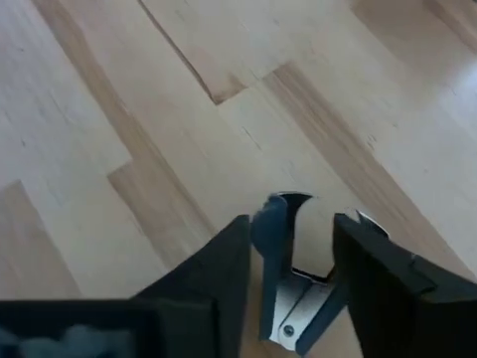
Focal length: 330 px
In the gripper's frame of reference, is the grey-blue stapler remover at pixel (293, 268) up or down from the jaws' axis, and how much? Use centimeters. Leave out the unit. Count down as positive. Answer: 2.1
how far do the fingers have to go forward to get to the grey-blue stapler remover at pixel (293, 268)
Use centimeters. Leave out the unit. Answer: 1.0
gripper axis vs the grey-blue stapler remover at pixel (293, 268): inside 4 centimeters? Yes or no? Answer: yes
